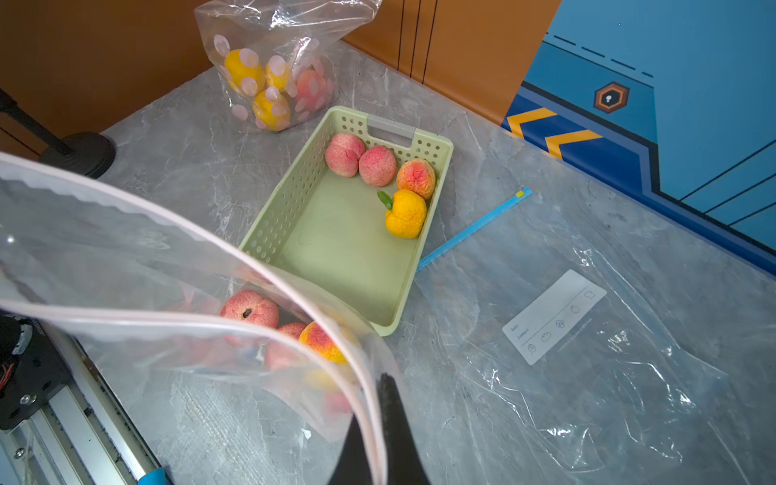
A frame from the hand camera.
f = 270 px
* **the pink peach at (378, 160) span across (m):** 0.06
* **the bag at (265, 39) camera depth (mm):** 391
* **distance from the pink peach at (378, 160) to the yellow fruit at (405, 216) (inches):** 4
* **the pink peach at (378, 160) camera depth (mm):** 431
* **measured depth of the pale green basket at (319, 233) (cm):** 43
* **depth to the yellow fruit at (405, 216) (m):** 0.39
